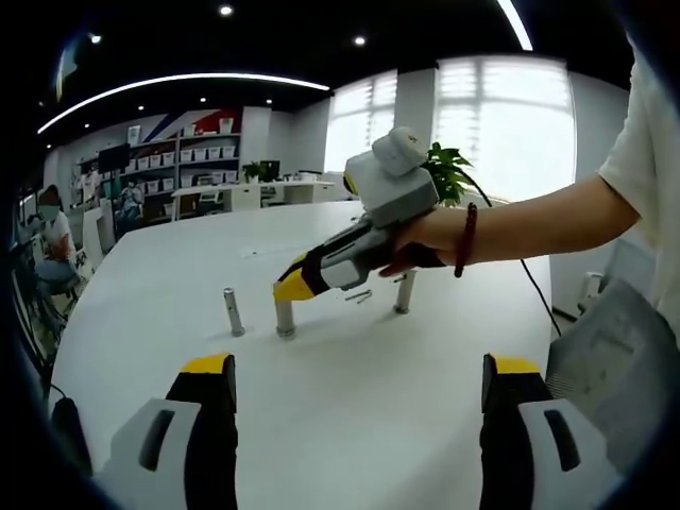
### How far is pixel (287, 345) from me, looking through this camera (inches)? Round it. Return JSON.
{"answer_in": 10}

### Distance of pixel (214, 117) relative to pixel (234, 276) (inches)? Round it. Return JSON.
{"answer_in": 221}

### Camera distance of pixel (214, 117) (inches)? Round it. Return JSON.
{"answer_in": 145}

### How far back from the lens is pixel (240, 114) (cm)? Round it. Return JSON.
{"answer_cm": 403}

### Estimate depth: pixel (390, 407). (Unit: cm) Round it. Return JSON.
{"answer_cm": 18}

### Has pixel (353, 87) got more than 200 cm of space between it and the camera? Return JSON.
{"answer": true}

